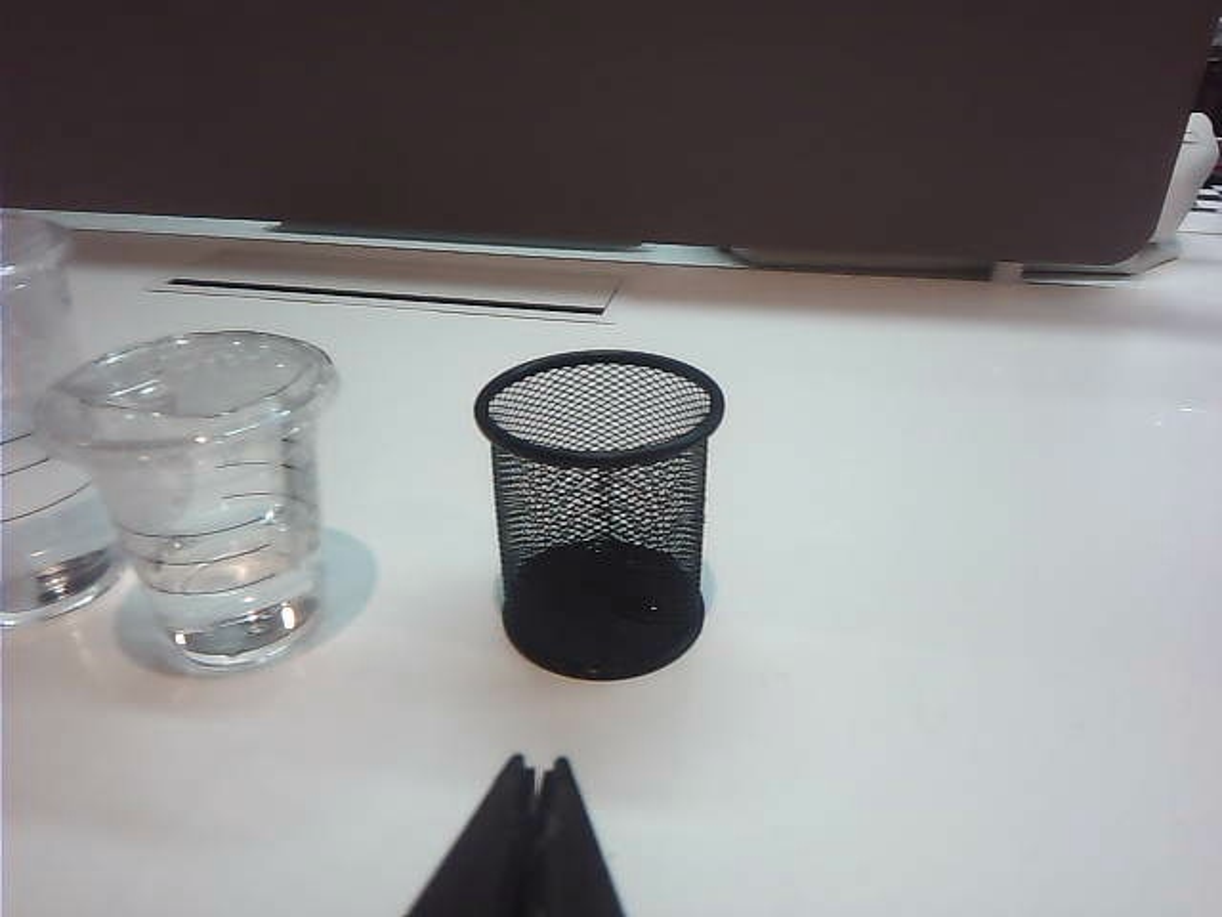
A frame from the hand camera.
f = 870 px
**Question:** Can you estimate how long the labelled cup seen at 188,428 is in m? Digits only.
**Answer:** 0.118

